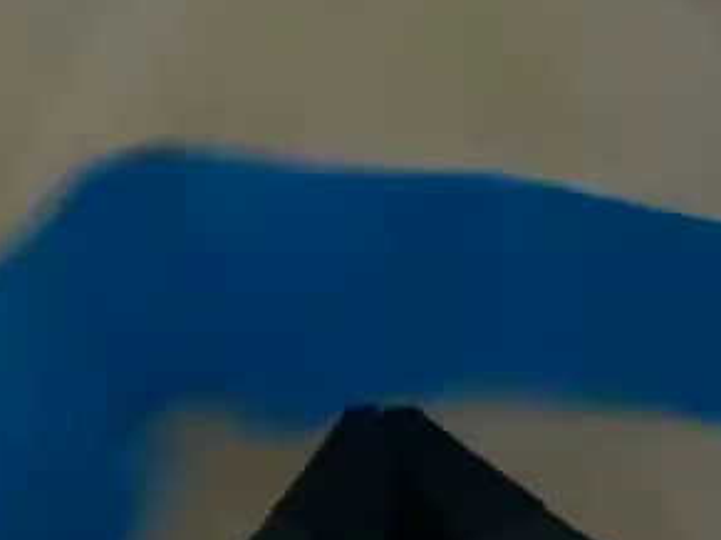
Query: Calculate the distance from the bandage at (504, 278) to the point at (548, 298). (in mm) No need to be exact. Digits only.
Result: 9
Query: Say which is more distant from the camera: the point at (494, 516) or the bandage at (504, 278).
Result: bandage at (504, 278)
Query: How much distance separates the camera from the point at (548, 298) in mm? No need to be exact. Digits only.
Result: 159
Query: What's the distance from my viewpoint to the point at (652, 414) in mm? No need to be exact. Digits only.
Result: 156
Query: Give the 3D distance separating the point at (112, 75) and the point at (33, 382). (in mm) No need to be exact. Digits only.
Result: 63
